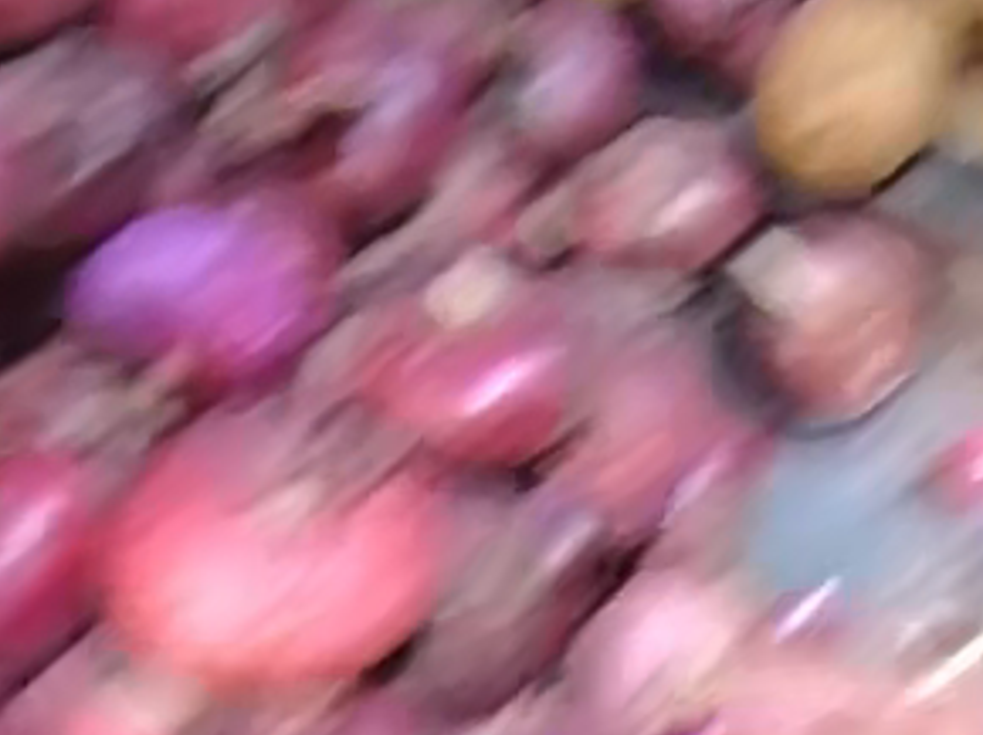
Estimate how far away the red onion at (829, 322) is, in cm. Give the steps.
Edge pixels: (829, 213), (829, 430)
Physical size ≈ 8.5 cm
Size in pixels = 430 - 213 = 217 px
Focal length ≈ 2030 px
Depth = focal length · physical size / size in pixels = 2030 · 8.5 / 217 = 79.5 cm
